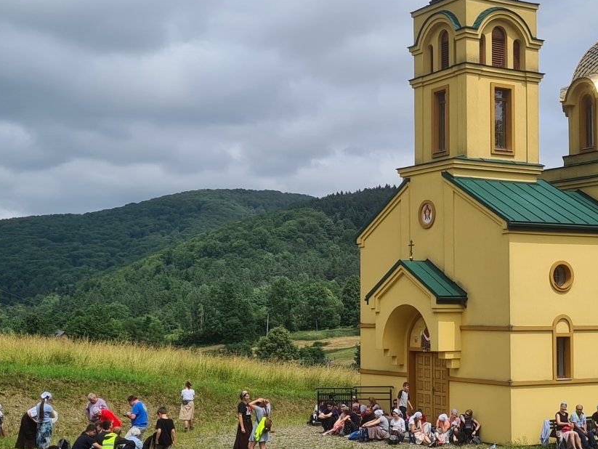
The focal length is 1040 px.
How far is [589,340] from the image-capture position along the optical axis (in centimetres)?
2671

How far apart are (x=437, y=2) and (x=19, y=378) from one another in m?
16.4

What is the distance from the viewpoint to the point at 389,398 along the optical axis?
29.8 metres

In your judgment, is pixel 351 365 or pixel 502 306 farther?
pixel 351 365

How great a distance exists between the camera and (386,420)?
26.4 metres

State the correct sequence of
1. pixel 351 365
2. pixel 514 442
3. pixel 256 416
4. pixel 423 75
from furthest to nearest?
pixel 351 365
pixel 423 75
pixel 514 442
pixel 256 416

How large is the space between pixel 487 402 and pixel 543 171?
8722 millimetres

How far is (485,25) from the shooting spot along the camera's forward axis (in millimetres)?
28663

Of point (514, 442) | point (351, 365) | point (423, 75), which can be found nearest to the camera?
point (514, 442)

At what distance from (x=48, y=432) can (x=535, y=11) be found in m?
17.5

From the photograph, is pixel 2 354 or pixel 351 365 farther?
pixel 351 365

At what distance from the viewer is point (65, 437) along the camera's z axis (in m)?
26.9

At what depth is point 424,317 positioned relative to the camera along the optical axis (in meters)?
27.5

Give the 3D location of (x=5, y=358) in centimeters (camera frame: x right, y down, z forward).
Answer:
(-919, 425, 3407)

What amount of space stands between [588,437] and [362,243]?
32.5 ft

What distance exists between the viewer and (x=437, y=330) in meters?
26.9

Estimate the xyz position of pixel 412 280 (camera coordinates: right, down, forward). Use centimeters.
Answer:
(308, 150, 2790)

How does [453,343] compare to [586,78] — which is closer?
[453,343]

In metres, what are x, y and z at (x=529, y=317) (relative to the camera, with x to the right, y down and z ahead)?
(5.79, 2.32, 25.71)

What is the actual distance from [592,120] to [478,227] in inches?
303

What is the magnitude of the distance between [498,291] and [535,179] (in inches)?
189

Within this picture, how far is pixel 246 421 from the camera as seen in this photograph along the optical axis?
21.4 meters

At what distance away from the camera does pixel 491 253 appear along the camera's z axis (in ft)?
85.8
